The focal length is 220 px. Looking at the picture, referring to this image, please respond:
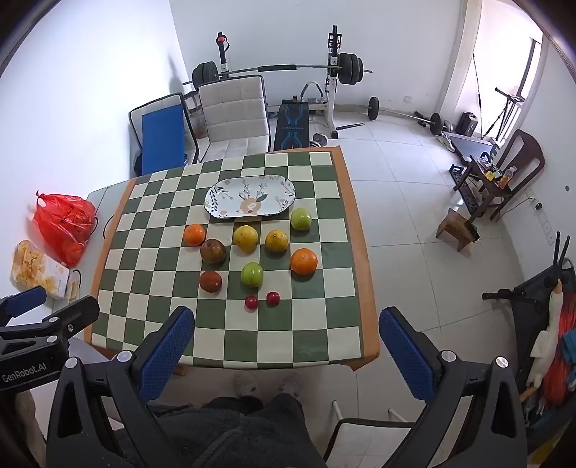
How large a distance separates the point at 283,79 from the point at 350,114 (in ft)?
2.818

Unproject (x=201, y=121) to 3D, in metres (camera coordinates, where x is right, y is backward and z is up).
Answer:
(-0.912, -2.002, 1.317)

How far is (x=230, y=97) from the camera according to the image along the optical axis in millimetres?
1063

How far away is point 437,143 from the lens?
1.941 m

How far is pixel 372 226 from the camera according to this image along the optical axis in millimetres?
1421

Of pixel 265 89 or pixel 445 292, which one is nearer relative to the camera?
pixel 445 292

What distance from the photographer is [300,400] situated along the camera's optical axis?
3.033ft

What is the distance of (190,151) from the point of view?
1.271 m

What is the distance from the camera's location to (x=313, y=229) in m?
0.597

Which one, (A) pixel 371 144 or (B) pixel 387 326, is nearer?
(B) pixel 387 326

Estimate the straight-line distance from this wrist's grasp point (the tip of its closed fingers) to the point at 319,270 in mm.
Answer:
420

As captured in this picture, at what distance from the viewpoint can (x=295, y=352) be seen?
44.9 cm

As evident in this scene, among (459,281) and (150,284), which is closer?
(150,284)

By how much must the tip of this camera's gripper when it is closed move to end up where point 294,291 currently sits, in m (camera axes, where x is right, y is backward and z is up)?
(0.019, -0.388, -0.075)

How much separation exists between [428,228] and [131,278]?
175.7 cm

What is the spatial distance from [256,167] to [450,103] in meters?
2.793

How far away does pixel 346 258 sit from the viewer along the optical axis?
1.812ft

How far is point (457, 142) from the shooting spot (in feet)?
6.073

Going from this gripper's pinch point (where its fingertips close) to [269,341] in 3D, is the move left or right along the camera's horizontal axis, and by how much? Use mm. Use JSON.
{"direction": "left", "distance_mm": 37}

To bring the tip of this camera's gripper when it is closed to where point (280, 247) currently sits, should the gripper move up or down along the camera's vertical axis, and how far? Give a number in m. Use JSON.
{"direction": "up", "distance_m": 0.029}

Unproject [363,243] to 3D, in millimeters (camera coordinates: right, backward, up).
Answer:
(206, -569, 4)

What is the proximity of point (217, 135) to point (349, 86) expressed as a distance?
1.661 metres

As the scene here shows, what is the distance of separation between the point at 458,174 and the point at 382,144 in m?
0.866

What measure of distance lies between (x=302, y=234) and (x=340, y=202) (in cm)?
15.9

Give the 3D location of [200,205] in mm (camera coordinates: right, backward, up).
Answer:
(-270, -659, 124)

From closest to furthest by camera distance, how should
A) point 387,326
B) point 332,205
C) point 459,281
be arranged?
point 387,326, point 332,205, point 459,281

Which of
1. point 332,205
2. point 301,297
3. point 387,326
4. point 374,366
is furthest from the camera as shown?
point 374,366
